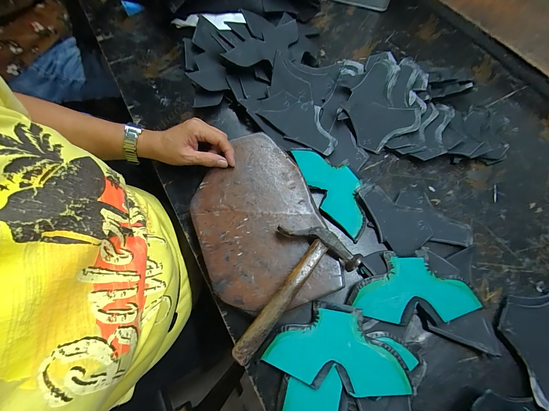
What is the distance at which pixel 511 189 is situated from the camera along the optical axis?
0.397 m

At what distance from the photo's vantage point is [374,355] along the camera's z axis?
28.2 centimetres

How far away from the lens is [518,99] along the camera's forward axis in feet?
1.536

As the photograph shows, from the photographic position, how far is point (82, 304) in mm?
194

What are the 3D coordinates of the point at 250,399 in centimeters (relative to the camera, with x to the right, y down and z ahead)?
(-8.7, 69.5, 85.5)

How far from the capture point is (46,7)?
650 mm

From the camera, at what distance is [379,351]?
0.931ft

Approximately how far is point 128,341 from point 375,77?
50.0 cm

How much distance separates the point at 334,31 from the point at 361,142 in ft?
1.018

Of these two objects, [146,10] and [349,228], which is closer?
[349,228]

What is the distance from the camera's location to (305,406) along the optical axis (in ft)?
0.869

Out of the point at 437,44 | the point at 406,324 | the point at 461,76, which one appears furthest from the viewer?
the point at 437,44

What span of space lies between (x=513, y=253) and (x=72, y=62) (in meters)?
1.080

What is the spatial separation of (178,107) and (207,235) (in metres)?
0.274

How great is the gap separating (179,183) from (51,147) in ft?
0.592

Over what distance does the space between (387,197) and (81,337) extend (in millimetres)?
393

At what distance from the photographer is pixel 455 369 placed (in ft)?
0.967

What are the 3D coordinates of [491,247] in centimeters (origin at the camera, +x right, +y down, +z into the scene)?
(32.2, 6.3, 35.5)

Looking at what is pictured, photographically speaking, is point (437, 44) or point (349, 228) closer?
point (349, 228)

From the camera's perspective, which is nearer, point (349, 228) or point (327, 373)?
point (327, 373)

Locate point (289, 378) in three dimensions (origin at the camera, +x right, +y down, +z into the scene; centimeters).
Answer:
(1.7, 20.0, 27.6)

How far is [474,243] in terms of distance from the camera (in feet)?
1.145

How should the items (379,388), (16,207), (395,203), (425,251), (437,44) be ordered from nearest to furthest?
(16,207) < (379,388) < (425,251) < (395,203) < (437,44)
